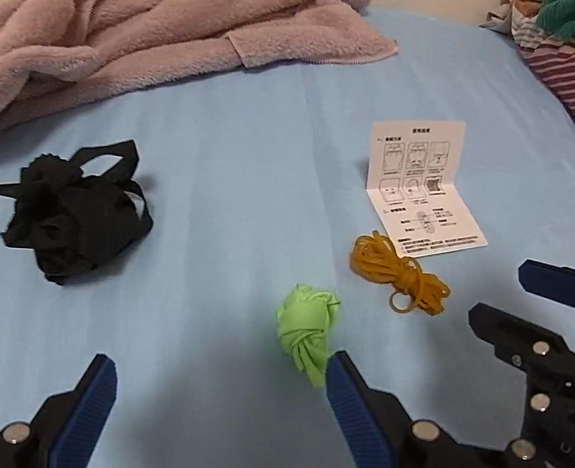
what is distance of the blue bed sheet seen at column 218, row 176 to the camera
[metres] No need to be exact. 0.29m from the camera.
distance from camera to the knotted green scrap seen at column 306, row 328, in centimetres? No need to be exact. Roughly 19cm.
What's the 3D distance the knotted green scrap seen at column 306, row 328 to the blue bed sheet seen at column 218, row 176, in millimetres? It's about 156mm.
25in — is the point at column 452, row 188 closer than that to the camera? Yes
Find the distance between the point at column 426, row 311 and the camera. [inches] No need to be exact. 9in from the camera.
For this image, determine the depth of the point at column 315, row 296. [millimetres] Around 204mm.
